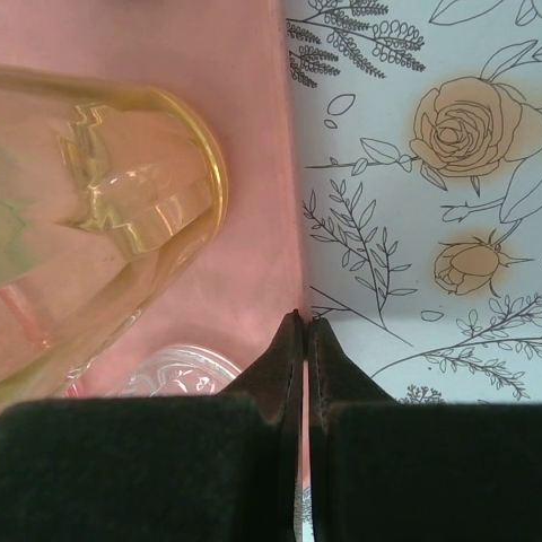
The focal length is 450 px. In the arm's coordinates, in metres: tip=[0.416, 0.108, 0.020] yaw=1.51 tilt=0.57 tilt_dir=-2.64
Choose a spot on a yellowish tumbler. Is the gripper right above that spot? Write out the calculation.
Yellowish tumbler: at (87, 192)
Spot straight below the gripper: (315, 318)
Offset right in the image ≈ -0.037 m
Offset up in the image ≈ 0.053 m
Image right, in the arm's axes = (cos(yaw), sin(yaw)) = (cos(1.51), sin(1.51)) = (0.061, 0.998)
Image up, in the arm's axes = (-sin(yaw), cos(yaw)) = (-0.998, 0.061)
Move = offset right × image right + offset up × image up = -0.037 × (0.061, 0.998) + 0.053 × (-0.998, 0.061) = (-0.055, -0.034) m
Target = tip + move = (0.416, 0.108) + (-0.055, -0.034) = (0.361, 0.074) m
Length of the move = √((-0.055)² + (-0.034)²) = 0.065 m
Lined up (within 0.02 m)? 0.065 ≥ 0.02, so no
